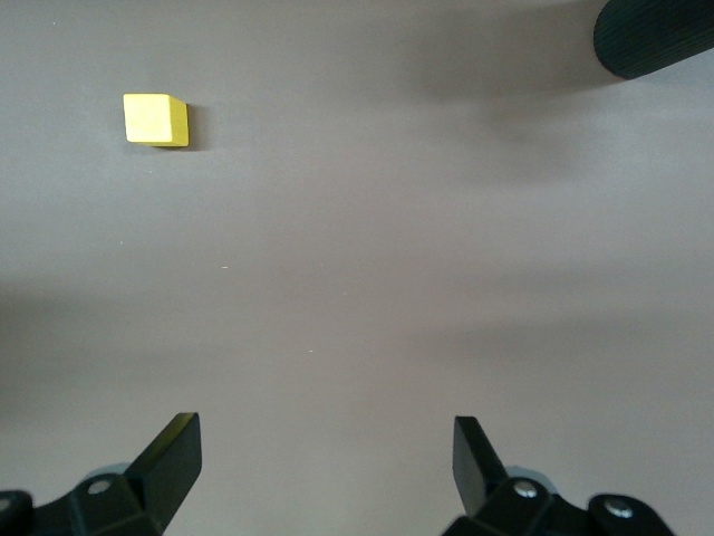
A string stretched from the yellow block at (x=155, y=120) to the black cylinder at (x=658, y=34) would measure 49.8 centimeters.
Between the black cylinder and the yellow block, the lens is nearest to the black cylinder.
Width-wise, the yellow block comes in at 6.5 centimeters.
